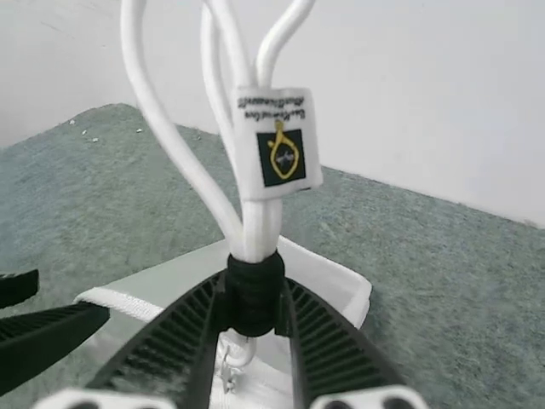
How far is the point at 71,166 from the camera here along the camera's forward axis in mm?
616

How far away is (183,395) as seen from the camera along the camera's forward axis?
78 mm

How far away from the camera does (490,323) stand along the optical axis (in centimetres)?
37.6

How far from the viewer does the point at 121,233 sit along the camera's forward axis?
483 millimetres

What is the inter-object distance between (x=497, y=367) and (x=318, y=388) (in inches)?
13.14

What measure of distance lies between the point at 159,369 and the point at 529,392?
357mm

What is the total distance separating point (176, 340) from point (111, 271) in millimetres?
375

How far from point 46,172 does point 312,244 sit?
0.438m

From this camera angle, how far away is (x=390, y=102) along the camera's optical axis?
21.61 inches

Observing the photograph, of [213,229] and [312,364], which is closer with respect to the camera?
[312,364]

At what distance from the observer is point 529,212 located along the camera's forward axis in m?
0.530

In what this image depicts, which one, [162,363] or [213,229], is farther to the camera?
[213,229]

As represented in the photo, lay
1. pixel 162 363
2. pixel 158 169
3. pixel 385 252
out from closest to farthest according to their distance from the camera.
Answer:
pixel 162 363, pixel 385 252, pixel 158 169

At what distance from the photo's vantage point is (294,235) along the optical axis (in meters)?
0.481

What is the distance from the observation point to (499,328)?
37.2 centimetres

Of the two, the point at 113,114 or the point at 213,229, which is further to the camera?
the point at 113,114

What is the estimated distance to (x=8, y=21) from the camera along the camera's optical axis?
77.9cm

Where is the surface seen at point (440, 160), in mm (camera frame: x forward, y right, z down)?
(556, 232, -64)

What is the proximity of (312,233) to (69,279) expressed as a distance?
0.921 feet

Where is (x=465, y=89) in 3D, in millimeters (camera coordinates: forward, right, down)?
(494, 237, -149)

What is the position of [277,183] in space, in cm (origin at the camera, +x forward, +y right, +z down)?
(10.9, -0.1, -0.6)

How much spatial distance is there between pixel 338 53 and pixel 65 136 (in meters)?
0.499

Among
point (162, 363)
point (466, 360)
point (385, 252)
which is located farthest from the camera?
point (385, 252)
